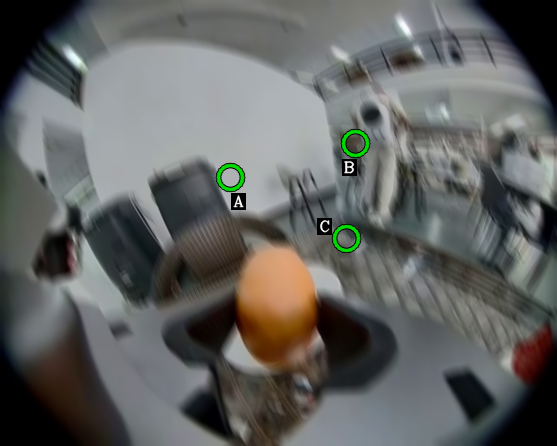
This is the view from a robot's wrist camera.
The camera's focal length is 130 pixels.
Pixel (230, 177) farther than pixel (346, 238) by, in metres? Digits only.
1.30

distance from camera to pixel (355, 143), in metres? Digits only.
6.55

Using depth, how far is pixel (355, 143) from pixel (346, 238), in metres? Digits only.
9.23

